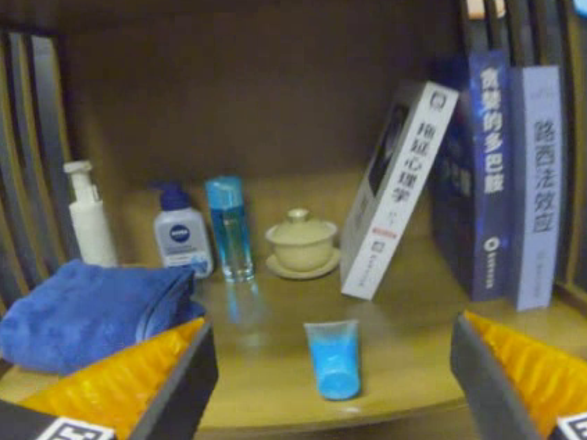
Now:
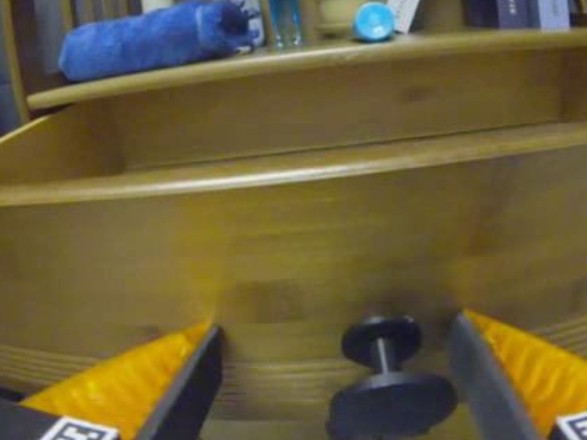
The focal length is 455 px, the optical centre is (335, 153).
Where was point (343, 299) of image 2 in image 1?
out of view
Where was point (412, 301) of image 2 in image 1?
out of view
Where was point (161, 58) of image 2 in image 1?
hidden
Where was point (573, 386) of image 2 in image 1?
on the gripper
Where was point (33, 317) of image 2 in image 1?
out of view
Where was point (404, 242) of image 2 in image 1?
out of view
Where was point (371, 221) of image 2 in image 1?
out of view
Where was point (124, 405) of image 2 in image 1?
on the gripper
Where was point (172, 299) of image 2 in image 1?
out of view
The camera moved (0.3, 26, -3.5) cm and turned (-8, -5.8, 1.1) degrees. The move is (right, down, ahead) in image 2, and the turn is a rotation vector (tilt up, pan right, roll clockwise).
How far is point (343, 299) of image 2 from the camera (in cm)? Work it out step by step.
Match in image 1: out of view, so can't triangulate
Estimated depth ≈ 13.5 cm
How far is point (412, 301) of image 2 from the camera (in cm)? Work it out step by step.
Match in image 1: out of view, so can't triangulate
Estimated depth ≈ 13.6 cm
